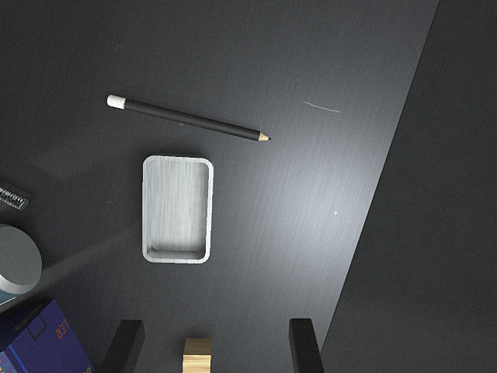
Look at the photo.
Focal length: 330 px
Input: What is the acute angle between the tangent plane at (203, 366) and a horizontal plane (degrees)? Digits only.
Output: 0
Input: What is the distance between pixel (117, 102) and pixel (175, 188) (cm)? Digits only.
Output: 7.5
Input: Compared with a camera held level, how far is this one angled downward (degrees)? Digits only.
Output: 78
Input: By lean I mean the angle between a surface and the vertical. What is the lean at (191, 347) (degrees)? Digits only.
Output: 0
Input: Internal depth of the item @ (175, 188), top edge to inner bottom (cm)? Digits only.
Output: 1.7
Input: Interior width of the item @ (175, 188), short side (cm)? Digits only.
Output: 4.4
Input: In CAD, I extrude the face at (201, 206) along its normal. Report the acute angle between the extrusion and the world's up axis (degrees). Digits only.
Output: 0
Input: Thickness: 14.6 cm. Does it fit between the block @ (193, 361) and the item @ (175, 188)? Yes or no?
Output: No
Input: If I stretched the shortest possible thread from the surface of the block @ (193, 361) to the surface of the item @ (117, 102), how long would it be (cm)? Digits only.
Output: 17.5
